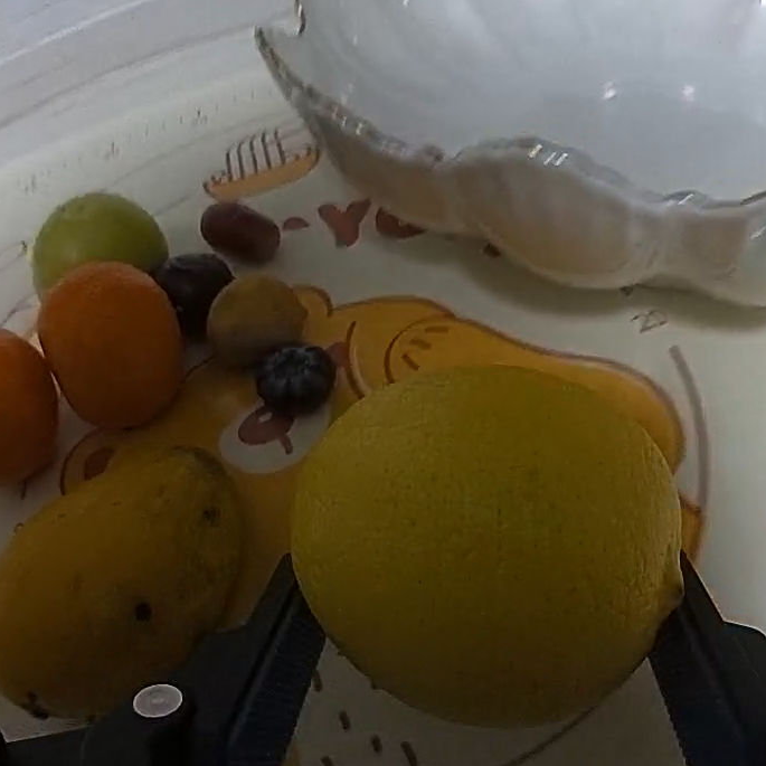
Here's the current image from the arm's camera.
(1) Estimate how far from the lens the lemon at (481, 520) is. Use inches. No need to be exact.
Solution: approx. 3 inches
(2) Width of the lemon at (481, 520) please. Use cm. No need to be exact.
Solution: approx. 5 centimetres
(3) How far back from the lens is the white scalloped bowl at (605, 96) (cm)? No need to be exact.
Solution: approx. 29 centimetres
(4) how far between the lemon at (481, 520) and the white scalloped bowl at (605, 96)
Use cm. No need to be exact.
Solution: approx. 25 centimetres
